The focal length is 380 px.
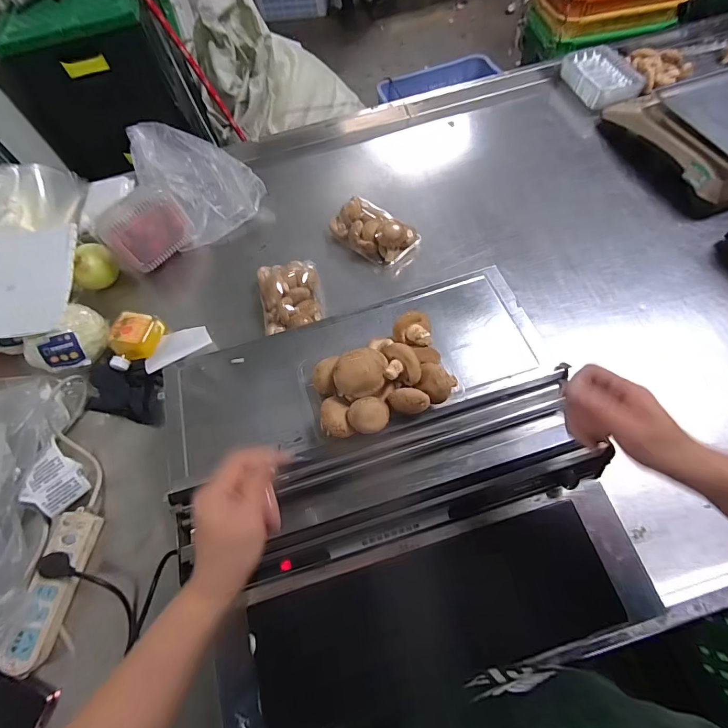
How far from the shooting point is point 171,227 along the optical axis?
0.751 meters

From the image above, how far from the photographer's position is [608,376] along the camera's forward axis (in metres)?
0.312

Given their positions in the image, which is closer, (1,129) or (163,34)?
(1,129)

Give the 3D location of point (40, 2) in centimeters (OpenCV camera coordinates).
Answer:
(-93.0, -103.6, 100.8)

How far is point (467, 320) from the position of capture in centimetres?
51.6

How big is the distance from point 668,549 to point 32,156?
68.68 inches

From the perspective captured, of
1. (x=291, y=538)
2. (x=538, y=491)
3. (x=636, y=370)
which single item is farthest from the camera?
(x=636, y=370)

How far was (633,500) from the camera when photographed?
55.2 cm

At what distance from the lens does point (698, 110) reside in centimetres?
73.4

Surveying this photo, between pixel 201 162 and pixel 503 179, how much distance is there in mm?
669

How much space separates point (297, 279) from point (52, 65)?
1040mm

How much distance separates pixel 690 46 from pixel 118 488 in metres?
1.709

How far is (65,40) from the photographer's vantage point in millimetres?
944

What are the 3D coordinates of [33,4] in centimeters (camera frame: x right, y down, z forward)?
(-94.1, -102.4, 100.0)

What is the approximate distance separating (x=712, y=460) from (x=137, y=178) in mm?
1076

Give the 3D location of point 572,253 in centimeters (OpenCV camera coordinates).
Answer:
(40.0, -21.7, 74.6)

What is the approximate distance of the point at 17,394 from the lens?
1.951 feet

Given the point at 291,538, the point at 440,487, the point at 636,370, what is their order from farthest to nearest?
the point at 636,370
the point at 440,487
the point at 291,538

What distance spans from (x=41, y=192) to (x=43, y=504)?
2.239ft

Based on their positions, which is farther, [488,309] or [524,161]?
[524,161]

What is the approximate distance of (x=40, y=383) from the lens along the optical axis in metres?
0.599

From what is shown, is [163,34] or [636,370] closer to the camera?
[636,370]

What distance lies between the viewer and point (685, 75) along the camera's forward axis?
886 mm
